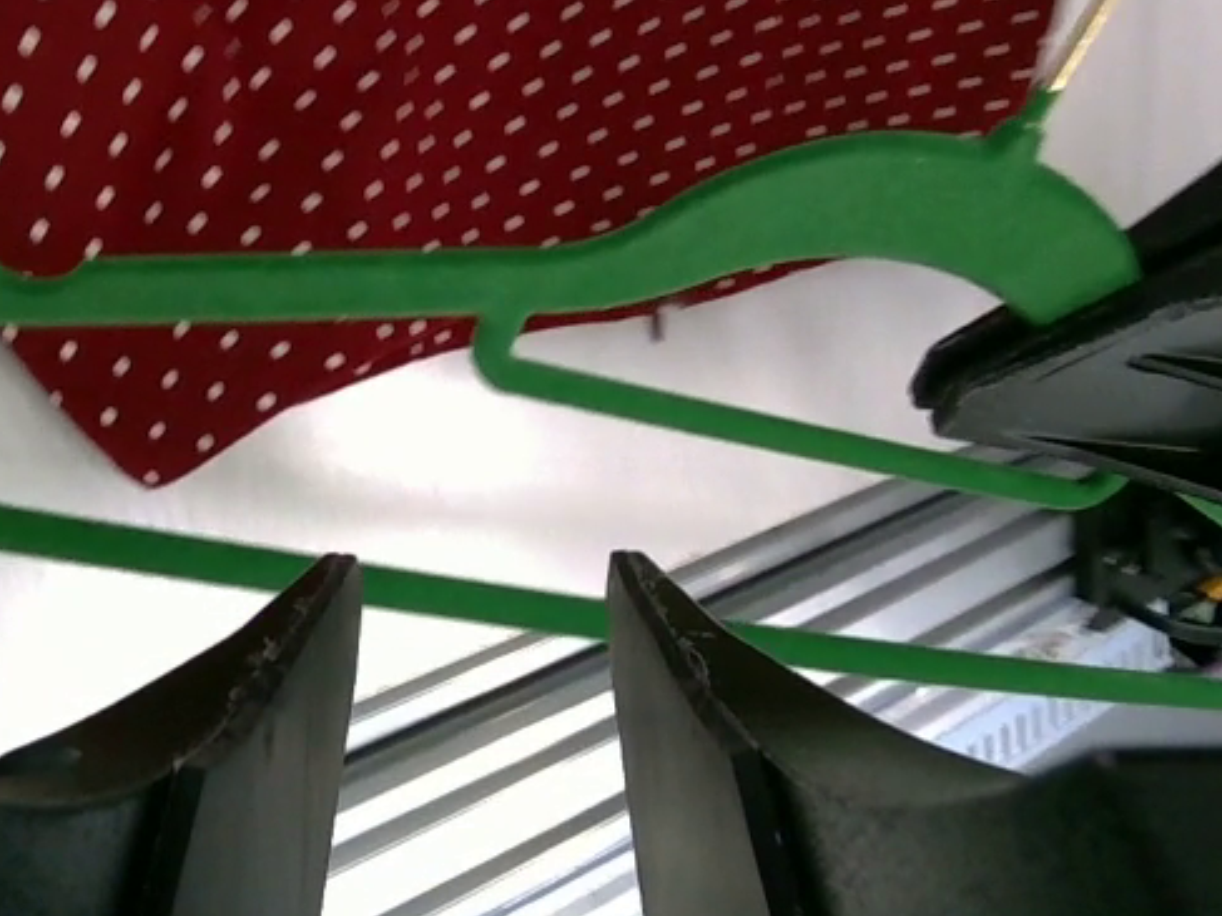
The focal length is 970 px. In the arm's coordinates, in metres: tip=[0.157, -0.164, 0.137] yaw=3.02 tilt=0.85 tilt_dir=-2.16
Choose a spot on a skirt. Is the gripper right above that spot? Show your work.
Skirt: pixel (385, 46)
Where the gripper would land: (263, 464)
Gap right in the image ≈ 0.034 m
Gap up in the image ≈ 0.110 m
Image right, in the arm's axes = (cos(yaw), sin(yaw)) = (cos(3.02), sin(3.02)) = (-0.993, 0.121)
Image up, in the arm's axes = (-sin(yaw), cos(yaw)) = (-0.121, -0.993)
Move = gap right * image right + gap up * image up = 0.034 * (-0.993, 0.121) + 0.110 * (-0.121, -0.993) = (-0.047, -0.105) m
New position = tip + move = (0.157, -0.164) + (-0.047, -0.105) = (0.110, -0.269) m
Length of the move = sqrt((-0.047)^2 + (-0.105)^2) = 0.115 m
Lined up (within 0.02 m)? 0.115 >= 0.02, so no
